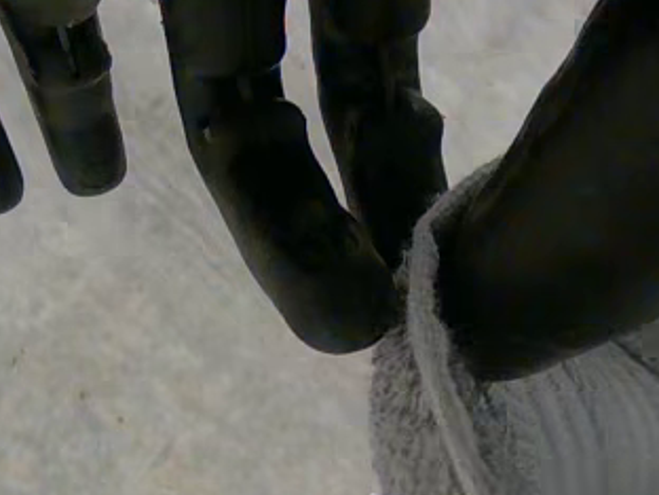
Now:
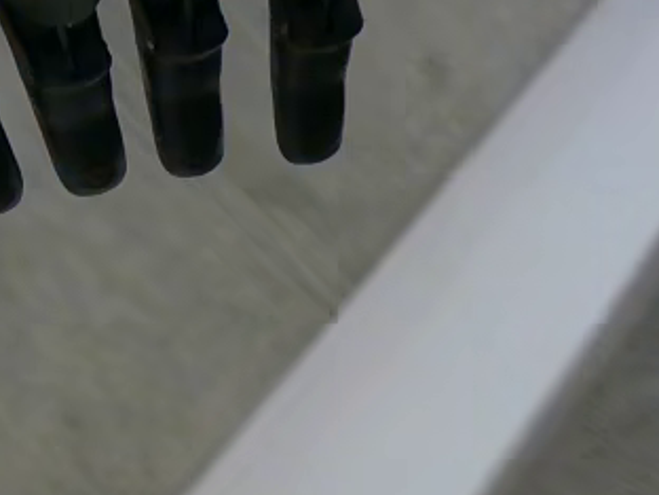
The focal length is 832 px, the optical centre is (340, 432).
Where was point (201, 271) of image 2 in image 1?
[282, 394]
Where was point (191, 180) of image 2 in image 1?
[269, 307]
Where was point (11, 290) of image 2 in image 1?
[98, 421]
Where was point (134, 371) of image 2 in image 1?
out of view
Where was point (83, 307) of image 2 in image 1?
[168, 435]
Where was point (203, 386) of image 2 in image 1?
out of view
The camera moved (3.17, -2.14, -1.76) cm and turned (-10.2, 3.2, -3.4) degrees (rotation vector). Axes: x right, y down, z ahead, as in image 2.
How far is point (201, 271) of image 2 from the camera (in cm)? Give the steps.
Same point in image 1: (282, 394)
Lens distortion: small
Without the rotation = (282, 394) rotated by (10.2, -3.2, 3.4) degrees = (240, 237)
Shift in x = 240 − 201 = 39 px
Pixels from centre = 240 − 340 = -100 px
Depth = (focal length × move right − pixels from centre × move ahead) / shift = (832 × 3.17 − (-100) × (-1.76)) / 39 = (2637.44 − 176) / 39 = 2461.44 / 39 = 63.1 cm
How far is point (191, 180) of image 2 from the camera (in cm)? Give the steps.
Same point in image 1: (269, 307)
Lens distortion: small
Without the rotation = (269, 307) rotated by (10.2, -3.2, 3.4) degrees = (230, 143)
Shift in x = 230 − 191 = 39 px
Pixels from centre = 230 − 340 = -110 px
Depth = (focal length × move right − pixels from centre × move ahead) / shift = (832 × 3.17 − (-110) × (-1.76)) / 39 = (2637.44 − 193.6) / 39 = 2443.84 / 39 = 62.7 cm
